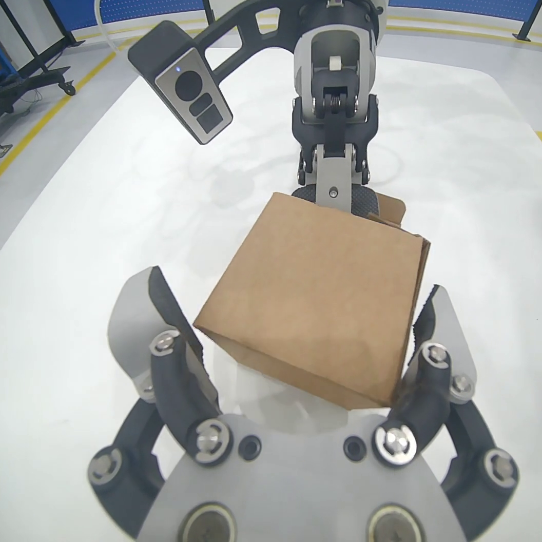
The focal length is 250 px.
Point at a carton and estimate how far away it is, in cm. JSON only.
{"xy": [316, 304], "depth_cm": 10.2}
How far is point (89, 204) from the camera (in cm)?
23.2
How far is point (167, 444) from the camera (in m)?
0.14
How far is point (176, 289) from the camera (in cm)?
19.1
